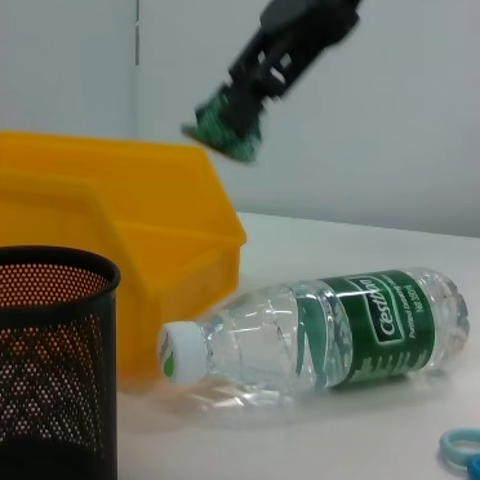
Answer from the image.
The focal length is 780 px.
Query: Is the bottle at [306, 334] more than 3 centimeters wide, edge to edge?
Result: Yep.
